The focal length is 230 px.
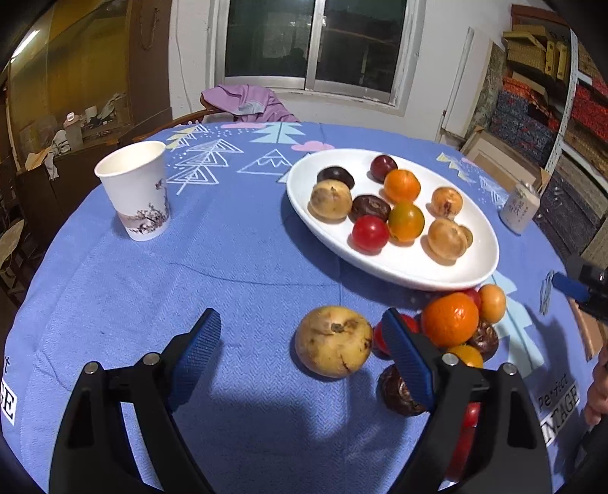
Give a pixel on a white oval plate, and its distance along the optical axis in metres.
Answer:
[448,274], 0.196 metres

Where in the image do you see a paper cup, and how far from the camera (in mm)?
(135, 189), 158 mm

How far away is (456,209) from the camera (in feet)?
0.798

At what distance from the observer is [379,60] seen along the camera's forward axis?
101.1 centimetres

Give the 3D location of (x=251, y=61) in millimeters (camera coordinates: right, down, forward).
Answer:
(-290, -1120, 1025)

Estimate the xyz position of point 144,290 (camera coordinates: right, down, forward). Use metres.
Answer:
(-0.128, 0.033, 0.159)

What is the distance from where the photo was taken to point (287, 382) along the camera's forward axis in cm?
13.0

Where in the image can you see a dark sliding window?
[312, 41]

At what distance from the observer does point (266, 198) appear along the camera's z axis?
265mm

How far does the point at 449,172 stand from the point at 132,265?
567mm

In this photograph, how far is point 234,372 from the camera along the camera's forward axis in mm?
129

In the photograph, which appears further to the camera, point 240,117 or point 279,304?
point 240,117

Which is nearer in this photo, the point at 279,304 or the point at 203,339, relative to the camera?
the point at 203,339

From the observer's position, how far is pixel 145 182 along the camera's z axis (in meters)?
0.161

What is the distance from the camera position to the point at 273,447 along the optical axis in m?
0.098

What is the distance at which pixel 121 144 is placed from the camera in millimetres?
650

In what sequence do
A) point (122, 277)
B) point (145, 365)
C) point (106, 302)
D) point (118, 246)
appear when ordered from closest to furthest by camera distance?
point (145, 365) < point (106, 302) < point (122, 277) < point (118, 246)

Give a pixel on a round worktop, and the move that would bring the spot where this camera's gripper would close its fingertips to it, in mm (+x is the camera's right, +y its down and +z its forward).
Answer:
(151,288), offset (-121, -4, 31)

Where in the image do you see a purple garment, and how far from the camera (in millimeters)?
(247, 102), 851 millimeters

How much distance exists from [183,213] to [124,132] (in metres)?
0.860

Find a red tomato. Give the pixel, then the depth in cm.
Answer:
(369, 233), 18.9 cm

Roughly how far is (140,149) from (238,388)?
0.236 meters

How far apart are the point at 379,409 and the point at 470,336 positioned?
0.270ft
